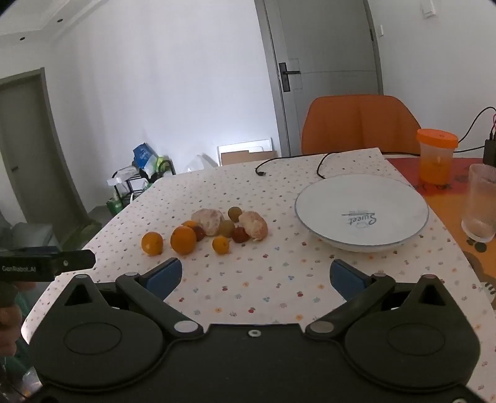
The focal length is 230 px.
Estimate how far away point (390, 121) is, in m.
0.704
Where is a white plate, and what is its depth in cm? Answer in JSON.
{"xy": [359, 213], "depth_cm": 34.7}
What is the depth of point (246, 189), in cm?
51.4
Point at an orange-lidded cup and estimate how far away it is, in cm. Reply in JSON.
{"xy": [438, 144], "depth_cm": 34.3}
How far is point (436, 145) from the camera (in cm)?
34.6
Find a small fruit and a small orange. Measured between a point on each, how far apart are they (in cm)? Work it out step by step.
Small fruit: pixel (221, 242), depth ≈ 32.5 cm
Small orange: pixel (183, 238), depth ≈ 33.2 cm
Difference in the image plane ≈ 5.9 cm
Depth difference = 33.2 − 32.5 = 0.7 cm
Distance = √(difference in the image plane² + depth difference²) = √(5.9² + 0.7²) = 5.9 cm
